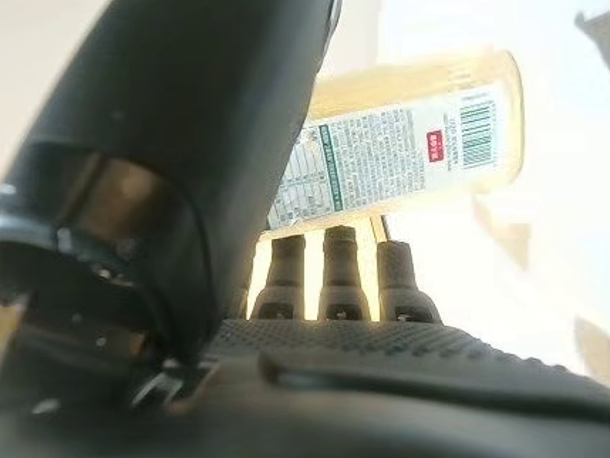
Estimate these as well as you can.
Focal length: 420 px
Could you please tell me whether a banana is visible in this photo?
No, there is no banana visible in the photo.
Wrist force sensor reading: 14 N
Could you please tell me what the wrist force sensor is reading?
The wrist force sensor is reading 14 N.
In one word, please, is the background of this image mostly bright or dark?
Bright
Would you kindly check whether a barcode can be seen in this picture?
Yes, a barcode can be seen in the picture.
What's the depth to the bottle located at <411, 152>? Report lengths in mm. No need to be exact. Leave out the unit.
180
